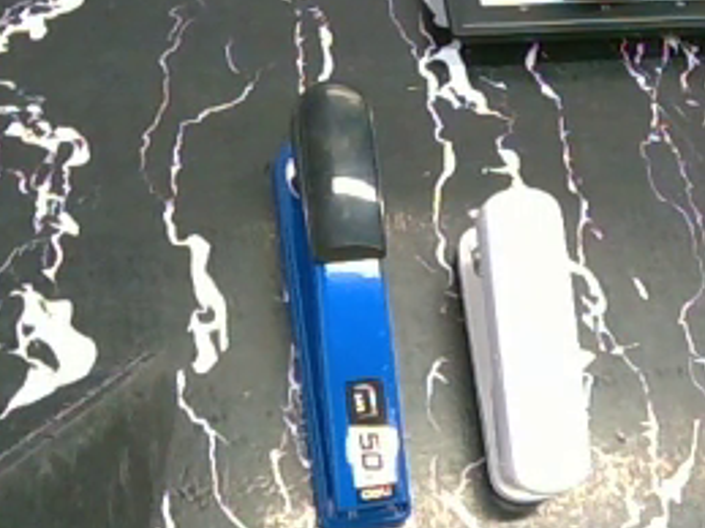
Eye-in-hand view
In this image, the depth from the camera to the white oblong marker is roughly 36 cm.
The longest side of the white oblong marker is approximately 11 cm.
